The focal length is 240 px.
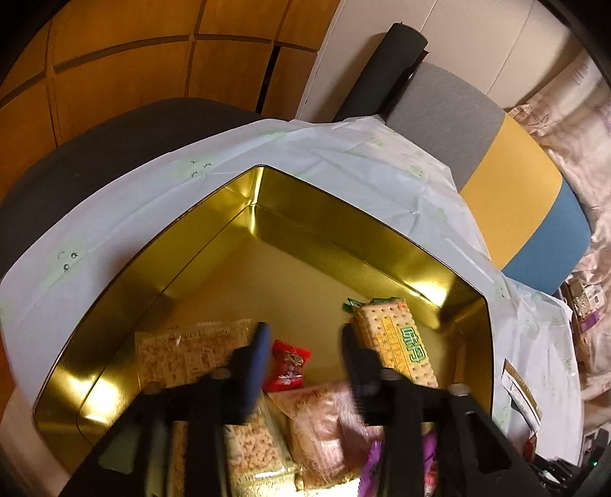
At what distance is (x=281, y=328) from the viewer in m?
0.172

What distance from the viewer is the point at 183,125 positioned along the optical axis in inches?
12.32

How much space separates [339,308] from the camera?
0.197 m

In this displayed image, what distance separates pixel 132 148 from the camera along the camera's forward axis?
24.8cm

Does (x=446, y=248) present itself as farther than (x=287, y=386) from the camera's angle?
Yes

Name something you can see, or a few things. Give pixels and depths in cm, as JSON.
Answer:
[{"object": "small red candy", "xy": [288, 367], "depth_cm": 14.2}, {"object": "cracker pack", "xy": [397, 340], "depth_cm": 16.7}, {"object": "gold tin", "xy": [344, 237], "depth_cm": 22.9}]

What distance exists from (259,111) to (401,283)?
97.2cm

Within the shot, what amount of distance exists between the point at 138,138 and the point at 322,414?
0.429 metres

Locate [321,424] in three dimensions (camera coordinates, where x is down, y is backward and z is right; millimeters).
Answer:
(92, -115, 11)

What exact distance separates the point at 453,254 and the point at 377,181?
166mm

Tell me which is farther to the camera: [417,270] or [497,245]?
[497,245]

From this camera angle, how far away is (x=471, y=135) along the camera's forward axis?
0.585m

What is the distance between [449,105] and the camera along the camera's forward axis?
0.575 m

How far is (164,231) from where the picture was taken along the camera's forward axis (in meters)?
0.131

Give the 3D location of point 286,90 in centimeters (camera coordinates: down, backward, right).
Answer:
(-84.0, -88.3, -8.1)

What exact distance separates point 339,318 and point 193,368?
4.77 inches

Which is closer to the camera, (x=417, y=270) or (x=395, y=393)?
(x=395, y=393)

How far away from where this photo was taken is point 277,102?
2.967 feet
